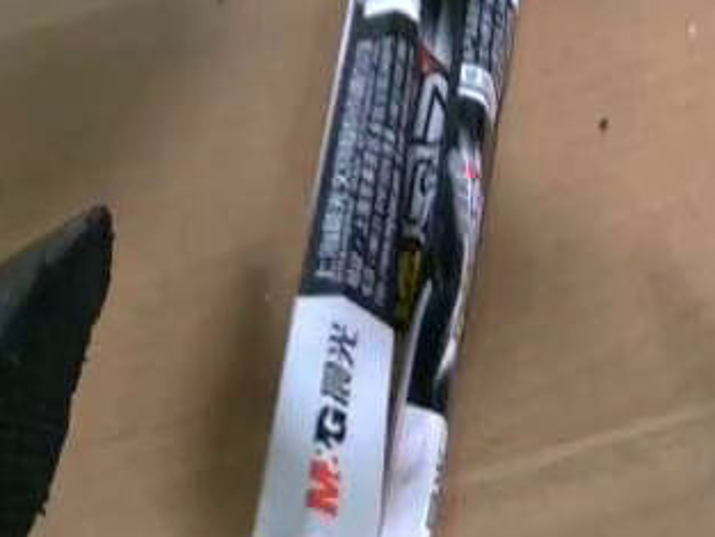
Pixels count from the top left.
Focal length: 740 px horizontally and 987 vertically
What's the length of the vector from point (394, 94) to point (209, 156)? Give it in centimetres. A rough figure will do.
6 centimetres
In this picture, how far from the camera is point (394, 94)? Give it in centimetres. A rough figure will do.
18 centimetres
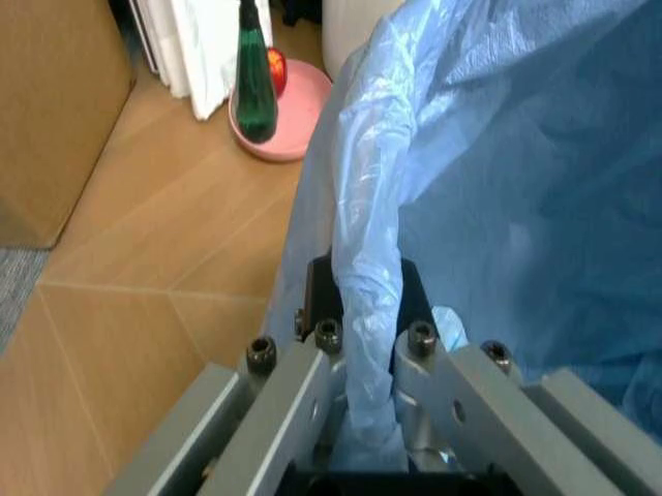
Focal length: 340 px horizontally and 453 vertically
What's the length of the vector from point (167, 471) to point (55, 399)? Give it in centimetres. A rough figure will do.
50 centimetres
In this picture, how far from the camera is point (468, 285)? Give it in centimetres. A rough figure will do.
24 centimetres
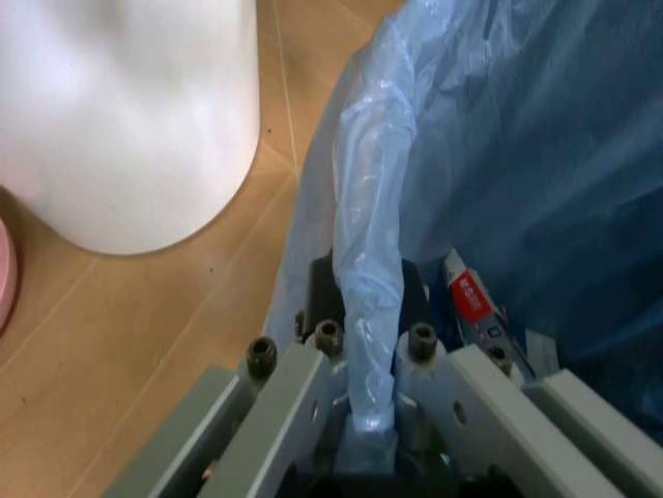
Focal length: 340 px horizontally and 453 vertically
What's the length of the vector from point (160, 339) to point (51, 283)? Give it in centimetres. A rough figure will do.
15 centimetres
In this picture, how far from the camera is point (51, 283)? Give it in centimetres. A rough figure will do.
43 centimetres
